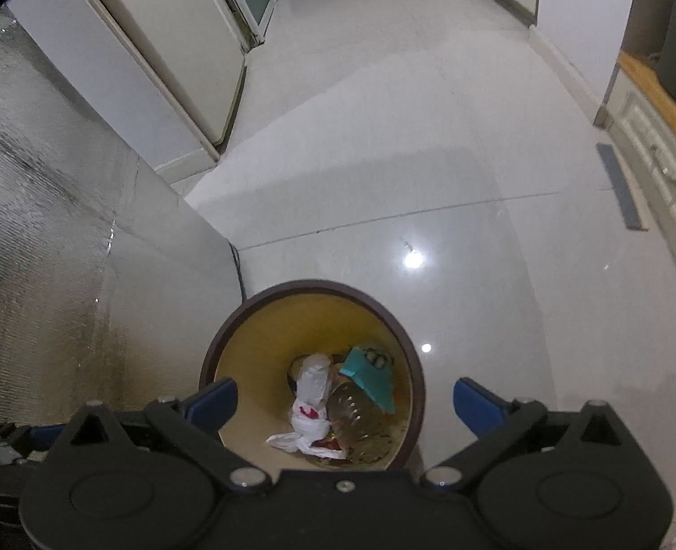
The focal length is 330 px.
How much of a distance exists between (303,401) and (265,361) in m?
0.076

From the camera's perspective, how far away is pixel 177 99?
68.9cm

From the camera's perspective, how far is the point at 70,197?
28.2cm

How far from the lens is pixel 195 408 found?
90 millimetres

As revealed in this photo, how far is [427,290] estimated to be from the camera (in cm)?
59.1

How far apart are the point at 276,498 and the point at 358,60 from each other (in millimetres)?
1151

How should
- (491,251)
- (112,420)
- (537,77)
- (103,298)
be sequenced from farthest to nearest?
(537,77) > (491,251) > (103,298) > (112,420)

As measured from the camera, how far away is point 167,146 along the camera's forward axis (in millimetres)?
800

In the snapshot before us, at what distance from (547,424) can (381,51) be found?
45.87 inches

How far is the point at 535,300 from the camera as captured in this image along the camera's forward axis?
529 millimetres

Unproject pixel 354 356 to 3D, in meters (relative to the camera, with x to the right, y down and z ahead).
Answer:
(0.022, 0.108, 0.437)

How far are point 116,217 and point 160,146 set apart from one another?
57.0 cm

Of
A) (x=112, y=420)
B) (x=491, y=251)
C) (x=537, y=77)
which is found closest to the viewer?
(x=112, y=420)

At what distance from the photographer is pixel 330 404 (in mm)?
441

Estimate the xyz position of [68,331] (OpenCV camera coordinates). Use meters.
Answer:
(-0.283, 0.052, 0.261)

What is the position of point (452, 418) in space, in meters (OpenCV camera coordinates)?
(0.190, 0.236, 0.495)

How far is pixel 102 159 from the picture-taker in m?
0.342

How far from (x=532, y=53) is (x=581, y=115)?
1.088 feet

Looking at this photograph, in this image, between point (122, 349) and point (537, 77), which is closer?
point (122, 349)

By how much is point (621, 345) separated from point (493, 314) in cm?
27.9

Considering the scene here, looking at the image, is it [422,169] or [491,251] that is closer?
[491,251]

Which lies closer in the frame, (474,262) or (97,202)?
(97,202)

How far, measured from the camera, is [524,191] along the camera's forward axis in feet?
2.016
